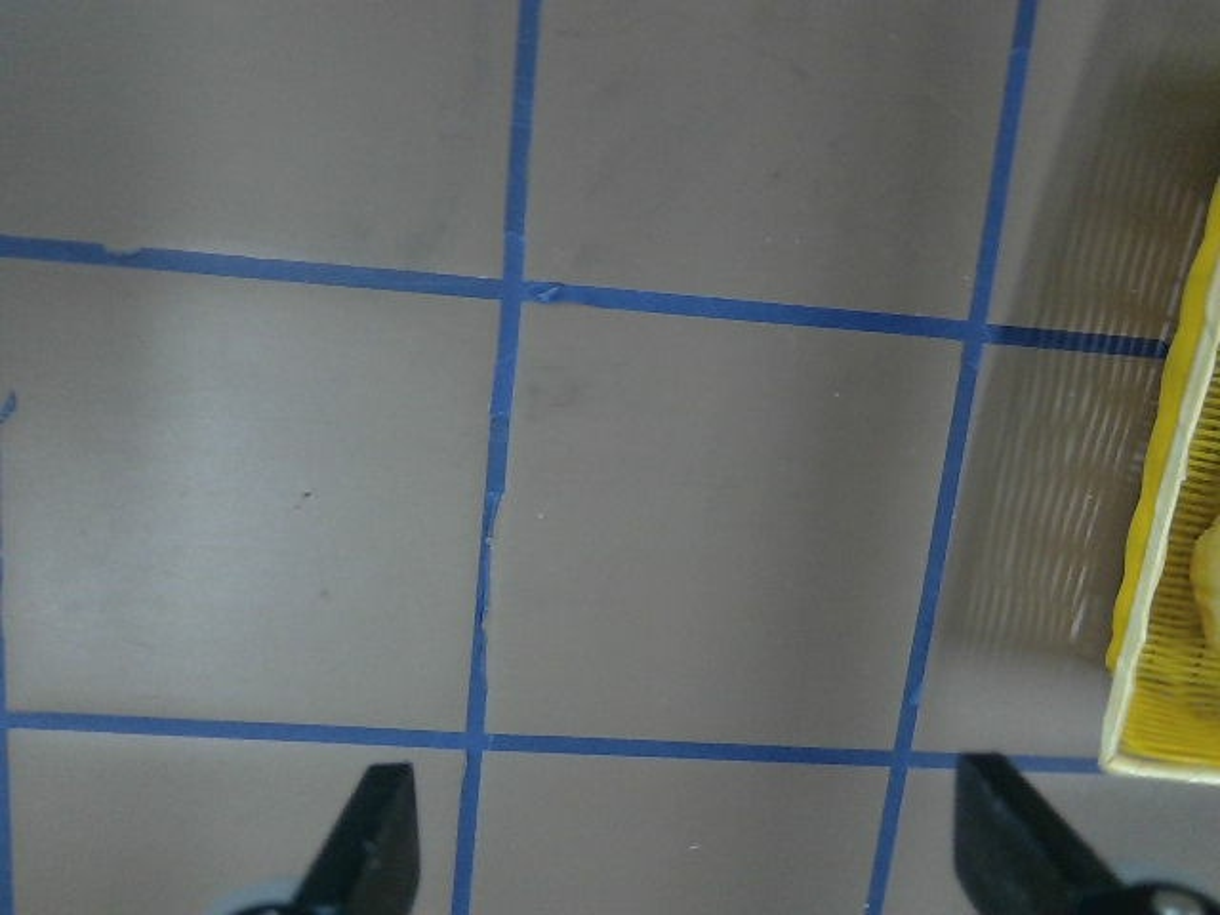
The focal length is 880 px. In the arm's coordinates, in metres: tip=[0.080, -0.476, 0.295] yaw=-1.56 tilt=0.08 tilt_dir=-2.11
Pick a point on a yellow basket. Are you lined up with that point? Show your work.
Yellow basket: pixel (1163, 713)
Going straight down, the gripper lands at: (600, 493)
Gap right in the picture ≈ 0.293 m
Gap up in the picture ≈ -0.121 m
Picture right, in the arm's axes = (cos(yaw), sin(yaw)) = (cos(-1.56), sin(-1.56)) = (0.011, -1.000)
Picture up, in the arm's axes = (-sin(yaw), cos(yaw)) = (1.000, 0.011)
Move = gap right · picture right + gap up · picture up = 0.293 · (0.011, -1.000) + (-0.121) · (1.000, 0.011) = (-0.118, -0.294) m
Target = tip + move = (0.080, -0.476) + (-0.118, -0.294) = (-0.038, -0.770) m
Distance to move = √((-0.118)² + (-0.294)²) = 0.317 m
Lined up (within 0.02 m)? 0.317 ≥ 0.02, so no
